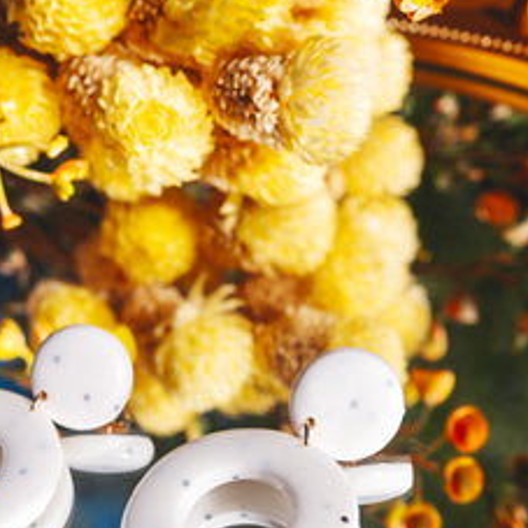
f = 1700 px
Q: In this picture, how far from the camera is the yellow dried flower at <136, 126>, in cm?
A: 28.2 centimeters
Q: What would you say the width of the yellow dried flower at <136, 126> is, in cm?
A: 2.8 centimeters
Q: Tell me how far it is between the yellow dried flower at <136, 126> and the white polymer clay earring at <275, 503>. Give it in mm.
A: 67 millimeters
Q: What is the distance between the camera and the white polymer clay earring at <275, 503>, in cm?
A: 27.8 centimeters
